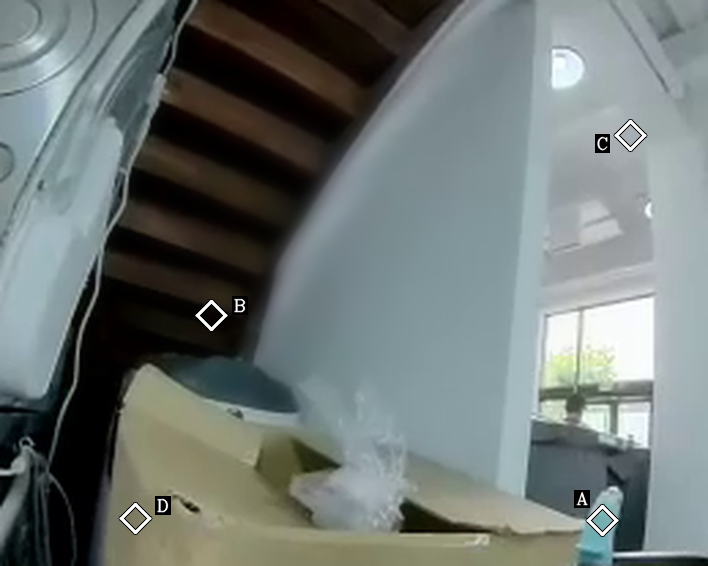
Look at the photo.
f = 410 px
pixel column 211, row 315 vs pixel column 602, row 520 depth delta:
2.0 m
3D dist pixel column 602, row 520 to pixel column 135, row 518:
0.4 m
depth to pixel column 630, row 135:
2.0 m
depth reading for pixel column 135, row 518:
0.3 m
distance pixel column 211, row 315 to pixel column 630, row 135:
2.4 m
